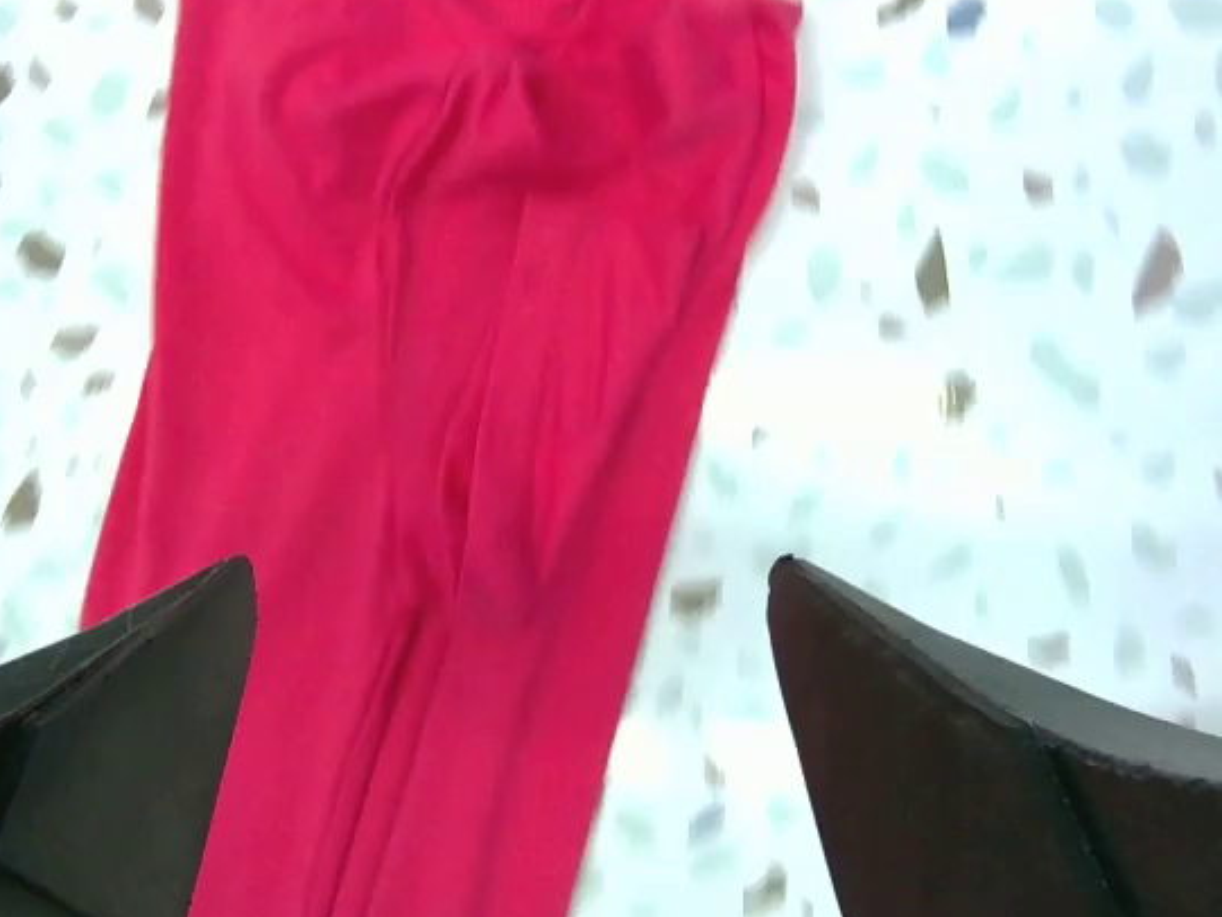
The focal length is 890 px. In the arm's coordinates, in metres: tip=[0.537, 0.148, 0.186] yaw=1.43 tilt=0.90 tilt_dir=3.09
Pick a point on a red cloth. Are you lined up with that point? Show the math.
Red cloth: pixel (466, 197)
Going straight down, the gripper lands at: (568, 532)
Offset right in the picture ≈ -0.035 m
Offset up in the picture ≈ 0.117 m
Picture right, in the arm's axes = (cos(yaw), sin(yaw)) = (cos(1.43), sin(1.43)) = (0.140, 0.990)
Picture up, in the arm's axes = (-sin(yaw), cos(yaw)) = (-0.990, 0.140)
Move = offset right · picture right + offset up · picture up = -0.035 · (0.140, 0.990) + 0.117 · (-0.990, 0.140) = (-0.121, -0.018) m
Target = tip + move = (0.537, 0.148) + (-0.121, -0.018) = (0.416, 0.130) m
Distance to move = √((-0.121)² + (-0.018)²) = 0.122 m
Lined up (within 0.02 m)? 0.122 ≥ 0.02, so no
